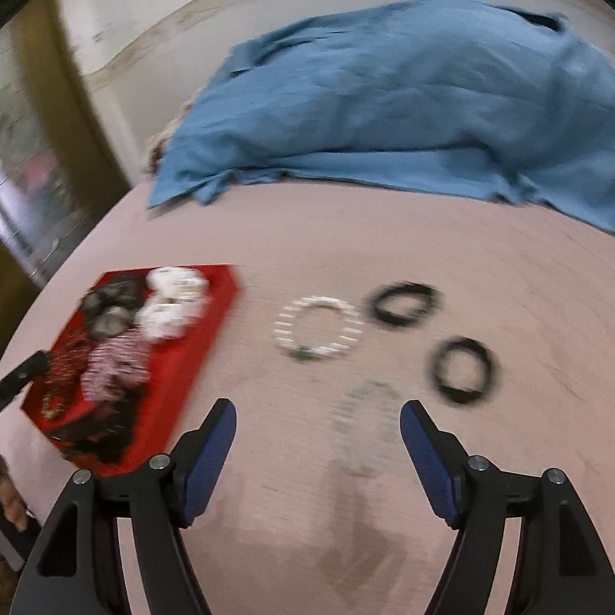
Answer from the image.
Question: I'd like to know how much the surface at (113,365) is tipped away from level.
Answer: 7 deg

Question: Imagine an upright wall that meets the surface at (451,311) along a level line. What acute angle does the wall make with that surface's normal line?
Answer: 0 deg

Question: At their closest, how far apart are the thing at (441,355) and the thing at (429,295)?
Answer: 1.1 inches

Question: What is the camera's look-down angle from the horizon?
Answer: 47 deg

